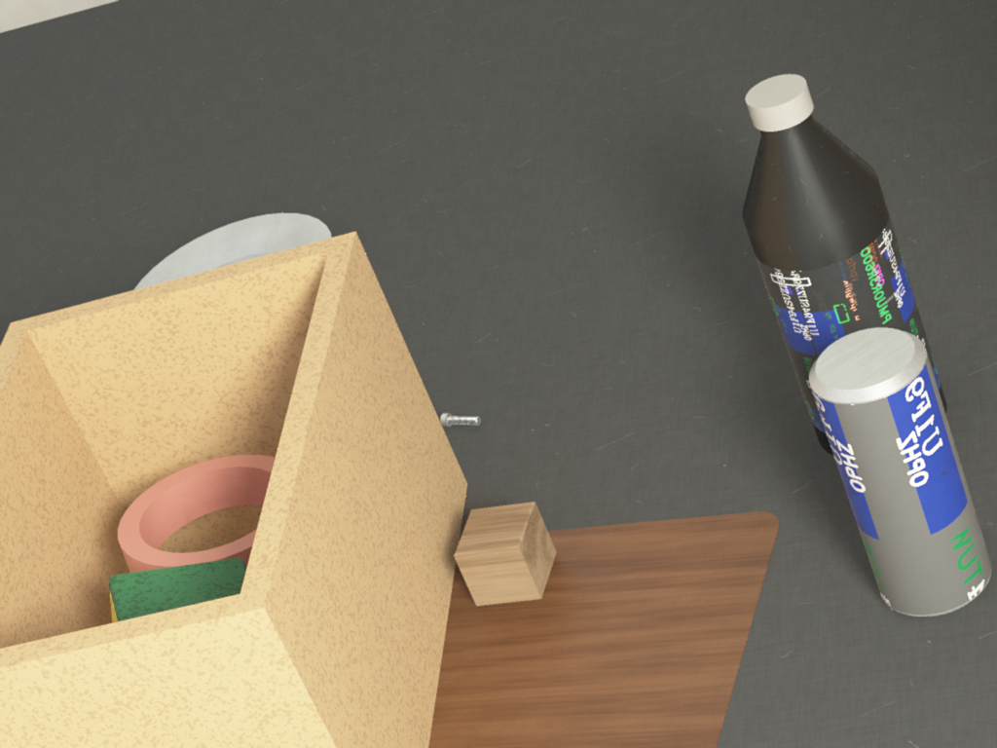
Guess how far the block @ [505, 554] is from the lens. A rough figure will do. 4 feet
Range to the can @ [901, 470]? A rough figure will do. 4 feet
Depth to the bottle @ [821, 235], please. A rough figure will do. 4 feet
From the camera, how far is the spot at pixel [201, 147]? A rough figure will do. 6 feet
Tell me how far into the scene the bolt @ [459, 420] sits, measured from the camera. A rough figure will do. 5 feet
